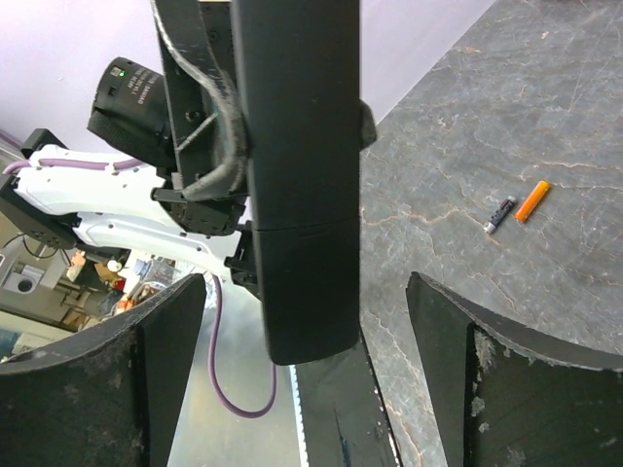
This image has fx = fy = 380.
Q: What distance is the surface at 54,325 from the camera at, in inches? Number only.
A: 192.7
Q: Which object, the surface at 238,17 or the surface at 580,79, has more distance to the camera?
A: surface at 580,79
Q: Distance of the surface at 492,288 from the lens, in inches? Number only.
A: 14.0
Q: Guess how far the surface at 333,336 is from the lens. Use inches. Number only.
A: 5.7
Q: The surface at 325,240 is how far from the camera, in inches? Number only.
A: 5.2
